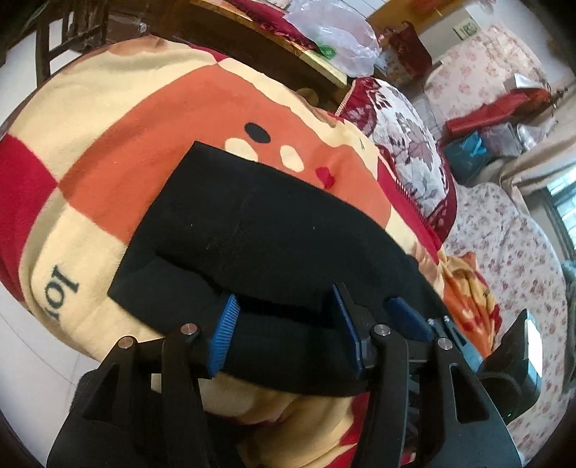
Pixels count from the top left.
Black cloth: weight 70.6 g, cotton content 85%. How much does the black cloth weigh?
The black cloth weighs 70.6 g.

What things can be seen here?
Black cloth, patterned cover, patterned cushions or fabrics, gripper

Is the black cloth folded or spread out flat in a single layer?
The black cloth is folded over on itself.

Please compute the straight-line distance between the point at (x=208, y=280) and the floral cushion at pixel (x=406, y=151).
0.539 metres

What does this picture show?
A robot gripper is held over a dark piece of cloth lying on a colourful patterned cover, with patterned cushions or fabrics behind it.

